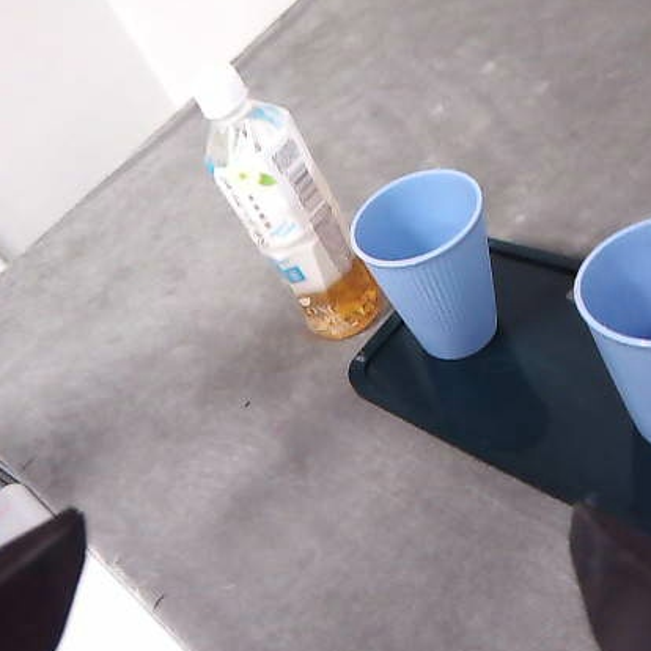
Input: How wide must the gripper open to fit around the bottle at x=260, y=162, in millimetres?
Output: 64 millimetres
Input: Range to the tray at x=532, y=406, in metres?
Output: 0.438 metres
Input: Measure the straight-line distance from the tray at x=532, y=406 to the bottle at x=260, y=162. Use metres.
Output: 0.230 metres
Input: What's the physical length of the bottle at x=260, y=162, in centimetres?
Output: 20.9 centimetres
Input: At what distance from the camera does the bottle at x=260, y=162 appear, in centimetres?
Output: 45.3 centimetres
